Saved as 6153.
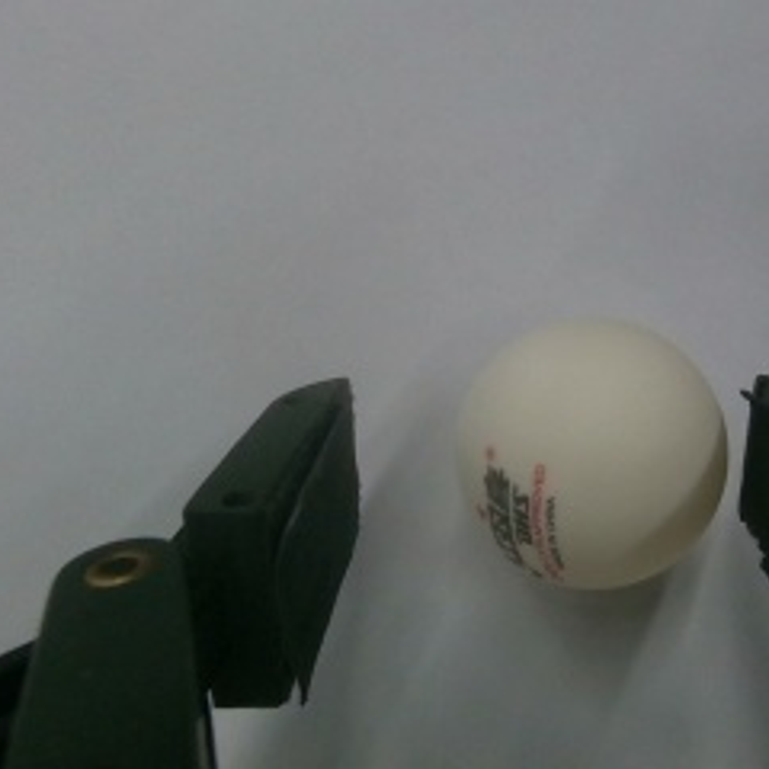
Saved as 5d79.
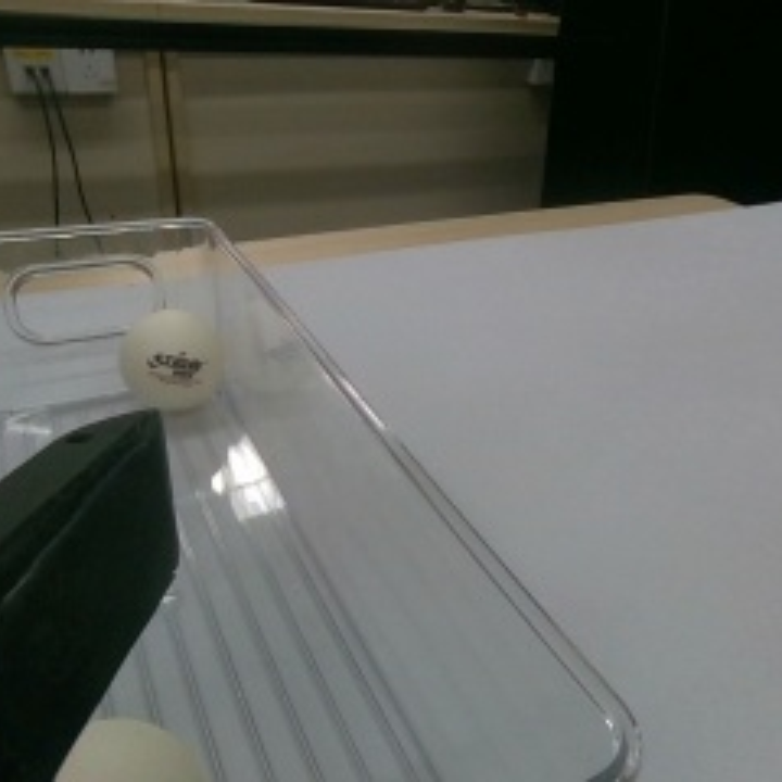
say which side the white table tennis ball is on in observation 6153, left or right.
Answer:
right
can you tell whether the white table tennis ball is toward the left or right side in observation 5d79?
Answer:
left
